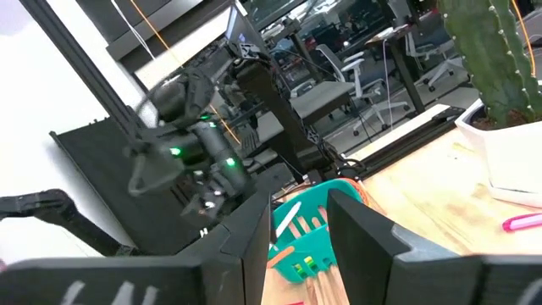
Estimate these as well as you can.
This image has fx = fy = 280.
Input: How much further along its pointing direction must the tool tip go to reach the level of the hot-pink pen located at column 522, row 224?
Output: 9.2 in
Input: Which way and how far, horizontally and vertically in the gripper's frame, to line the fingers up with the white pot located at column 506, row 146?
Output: 12.1 in right; 2.7 in down
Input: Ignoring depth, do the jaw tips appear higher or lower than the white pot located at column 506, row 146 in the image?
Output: lower
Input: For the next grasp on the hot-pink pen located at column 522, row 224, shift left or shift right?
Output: right
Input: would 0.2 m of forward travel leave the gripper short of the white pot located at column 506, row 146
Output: yep
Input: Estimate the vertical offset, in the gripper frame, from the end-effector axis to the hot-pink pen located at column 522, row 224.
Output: 7.0 in down
